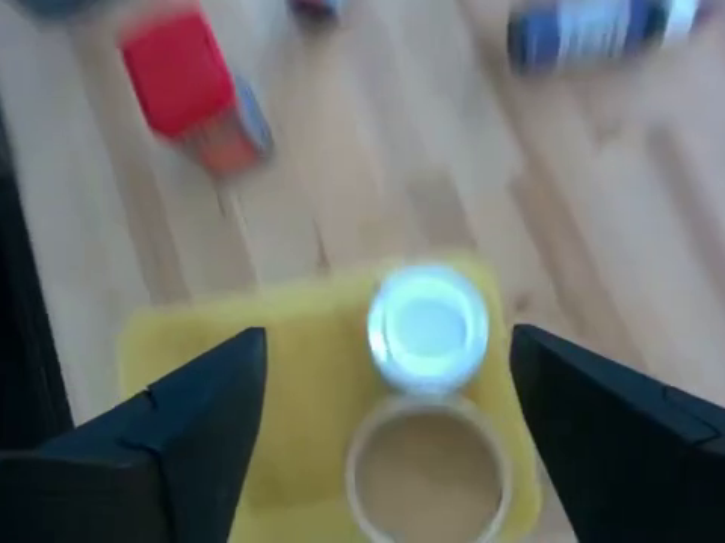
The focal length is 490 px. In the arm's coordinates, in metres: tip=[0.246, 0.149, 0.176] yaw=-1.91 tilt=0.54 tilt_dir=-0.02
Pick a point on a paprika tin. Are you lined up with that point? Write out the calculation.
Paprika tin: at (200, 107)
Spot straight below the gripper: (420, 346)
Error right in the image ≈ -0.104 m
Error up in the image ≈ 0.113 m
Image right, in the arm's axes = (cos(yaw), sin(yaw)) = (cos(-1.91), sin(-1.91)) = (-0.333, -0.943)
Image up, in the arm's axes = (-sin(yaw), cos(yaw)) = (0.943, -0.333)
Move = error right × image right + error up × image up = -0.104 × (-0.333, -0.943) + 0.113 × (0.943, -0.333) = (0.141, 0.060) m
New position = tip + move = (0.246, 0.149) + (0.141, 0.060) = (0.387, 0.209) m
Distance to move = √(0.141² + 0.060²) = 0.153 m
Lined up (within 0.02 m)? 0.153 ≥ 0.02, so no
